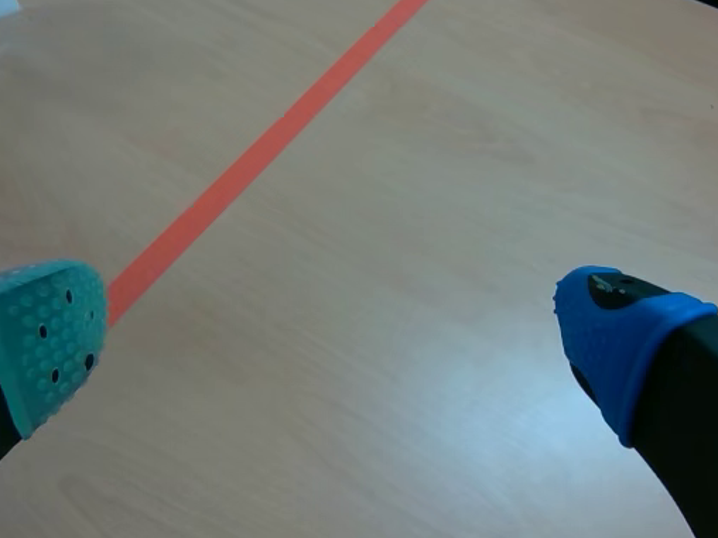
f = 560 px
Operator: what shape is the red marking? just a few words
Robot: a long straight strip
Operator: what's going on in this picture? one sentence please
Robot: two dark gripper fingers with rubbery covers, one teal and one blue, are held open above a light wood-look surface with a red stripe across it.
Operator: How far away from the viewer does point (477, 314) sit, in metres? Roughly is fine.
Robot: 0.34 m
Operator: If I'm looking through this camera, how far away is the point at pixel (622, 339), in metres? Roughly is fine.
Robot: 0.09 m
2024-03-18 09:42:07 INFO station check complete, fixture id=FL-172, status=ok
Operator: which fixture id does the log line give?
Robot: FL-172
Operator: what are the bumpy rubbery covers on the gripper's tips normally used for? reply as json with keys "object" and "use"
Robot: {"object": "rubbery fingertip covers", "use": "adding grip to the tips"}
Operator: What's the camera depth reading for point (710, 458), in metres? Roughly is fine.
Robot: 0.07 m
